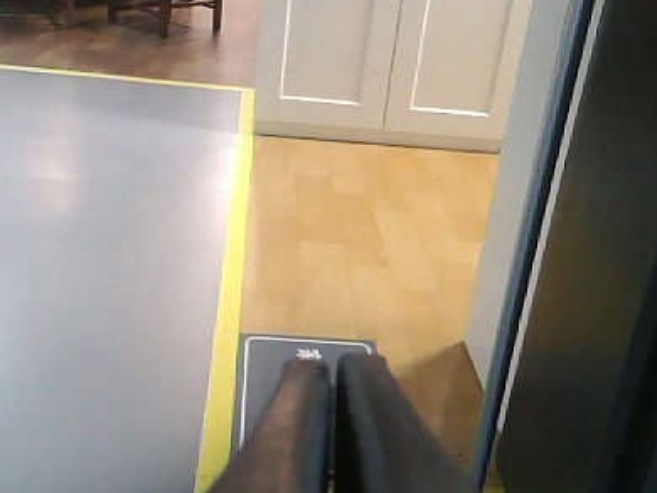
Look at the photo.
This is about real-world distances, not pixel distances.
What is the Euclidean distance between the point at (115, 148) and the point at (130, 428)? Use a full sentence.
The 3D distance between the point at (115, 148) and the point at (130, 428) comes to 1.41 m.
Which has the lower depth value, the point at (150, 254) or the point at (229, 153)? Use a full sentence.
Looking at the point at (150, 254) and the point at (229, 153), what sits nearer the lens is the point at (150, 254).
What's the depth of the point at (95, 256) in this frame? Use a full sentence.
The z-distance from the camera to the point at (95, 256) is 2.09 m.
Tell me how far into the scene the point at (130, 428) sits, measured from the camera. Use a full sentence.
The distance between the lens and the point at (130, 428) is 1.56 m.
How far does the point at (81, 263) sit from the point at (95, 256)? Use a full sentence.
The distance separating the point at (95, 256) and the point at (81, 263) is roughly 0.04 m.
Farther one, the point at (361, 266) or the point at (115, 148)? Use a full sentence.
Seen from the camera, of the point at (361, 266) and the point at (115, 148) the further one is the point at (115, 148).
